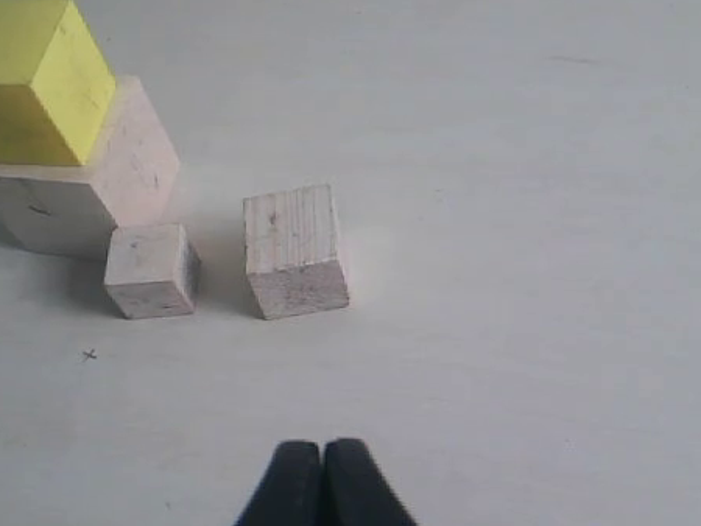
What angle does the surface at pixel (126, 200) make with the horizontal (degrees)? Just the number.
89
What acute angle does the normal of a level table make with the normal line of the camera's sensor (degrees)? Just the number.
34
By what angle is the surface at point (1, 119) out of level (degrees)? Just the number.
89
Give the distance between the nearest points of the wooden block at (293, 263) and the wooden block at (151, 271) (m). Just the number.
0.037
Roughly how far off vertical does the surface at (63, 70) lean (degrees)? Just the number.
3
